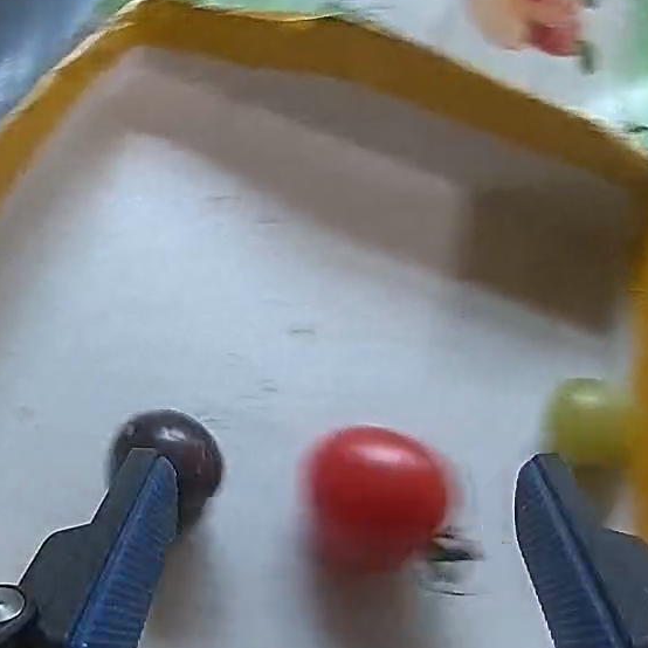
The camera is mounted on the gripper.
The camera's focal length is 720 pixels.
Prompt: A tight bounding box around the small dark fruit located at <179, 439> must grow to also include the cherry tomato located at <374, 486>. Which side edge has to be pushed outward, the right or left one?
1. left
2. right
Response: 2

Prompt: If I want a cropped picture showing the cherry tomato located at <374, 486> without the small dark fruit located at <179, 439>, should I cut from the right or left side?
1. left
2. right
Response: 1

